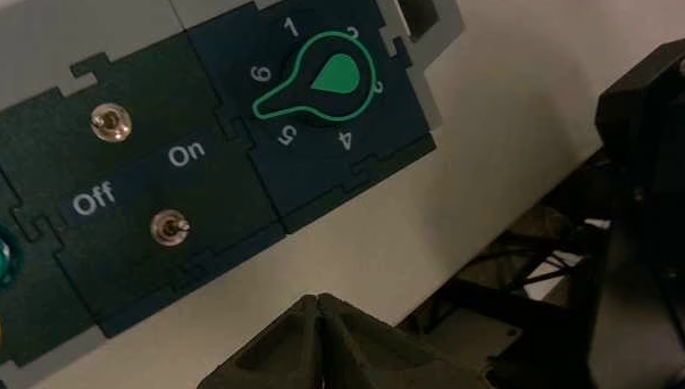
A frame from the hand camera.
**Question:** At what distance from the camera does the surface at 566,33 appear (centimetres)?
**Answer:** Approx. 42.7 centimetres.

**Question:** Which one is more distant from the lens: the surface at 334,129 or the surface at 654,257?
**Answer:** The surface at 654,257.

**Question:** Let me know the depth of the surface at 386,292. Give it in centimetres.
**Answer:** Approx. 36.5 centimetres.

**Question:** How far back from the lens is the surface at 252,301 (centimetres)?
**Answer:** Approx. 32.4 centimetres.

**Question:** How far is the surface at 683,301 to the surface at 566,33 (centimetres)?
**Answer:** Approx. 22.2 centimetres.

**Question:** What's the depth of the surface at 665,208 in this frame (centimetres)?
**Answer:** Approx. 31.6 centimetres.

